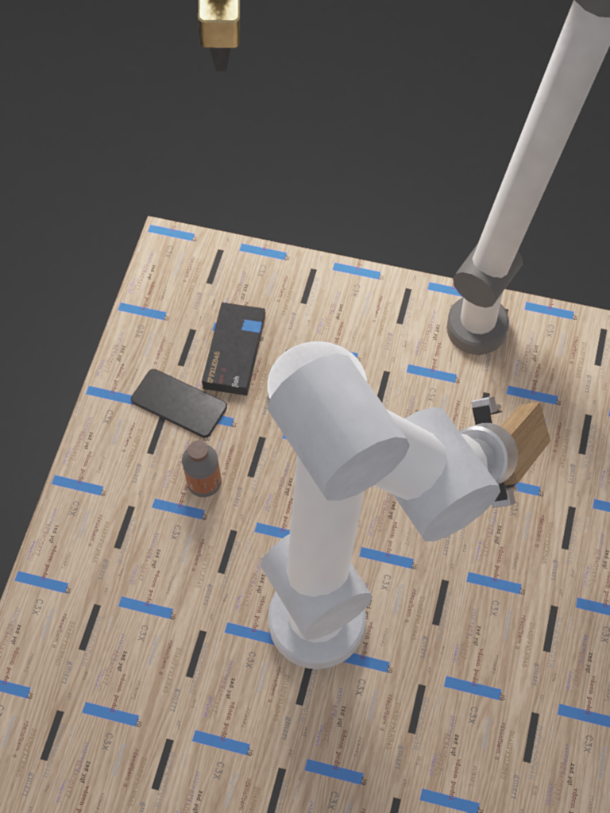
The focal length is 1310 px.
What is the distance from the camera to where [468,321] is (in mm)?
2099

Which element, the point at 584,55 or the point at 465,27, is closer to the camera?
the point at 584,55

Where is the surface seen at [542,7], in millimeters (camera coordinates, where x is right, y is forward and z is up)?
(626, 3459, 1050)

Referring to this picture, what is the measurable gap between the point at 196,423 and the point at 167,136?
1399 mm

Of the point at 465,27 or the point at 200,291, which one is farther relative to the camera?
the point at 465,27

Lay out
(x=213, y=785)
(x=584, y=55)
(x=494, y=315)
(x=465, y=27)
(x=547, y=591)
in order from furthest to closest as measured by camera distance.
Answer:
(x=465, y=27)
(x=494, y=315)
(x=547, y=591)
(x=213, y=785)
(x=584, y=55)

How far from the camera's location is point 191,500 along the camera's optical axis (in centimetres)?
202.7

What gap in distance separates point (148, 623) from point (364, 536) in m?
0.349

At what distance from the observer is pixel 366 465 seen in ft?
4.511

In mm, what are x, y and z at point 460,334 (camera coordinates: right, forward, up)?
(250, 2118, 116)

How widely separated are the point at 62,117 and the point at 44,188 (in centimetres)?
22.4

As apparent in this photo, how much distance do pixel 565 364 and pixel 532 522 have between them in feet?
0.935

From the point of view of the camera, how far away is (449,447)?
1502mm

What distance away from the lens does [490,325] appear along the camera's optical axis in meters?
2.101

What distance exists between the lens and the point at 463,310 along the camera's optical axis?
2.099m

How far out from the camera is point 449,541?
1.988 meters

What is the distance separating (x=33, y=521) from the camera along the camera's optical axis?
6.611 feet
